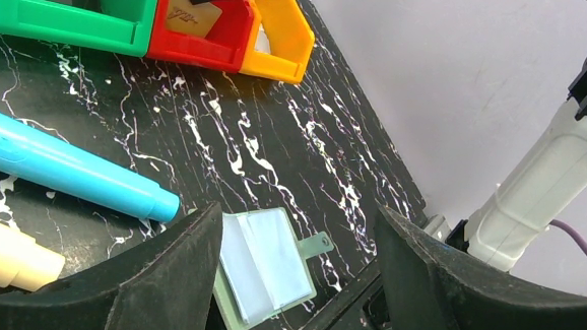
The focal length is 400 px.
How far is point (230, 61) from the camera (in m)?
0.45
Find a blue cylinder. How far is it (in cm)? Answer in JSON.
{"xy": [21, 151], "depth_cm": 24.7}
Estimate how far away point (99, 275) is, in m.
0.08
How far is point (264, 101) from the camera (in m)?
0.53
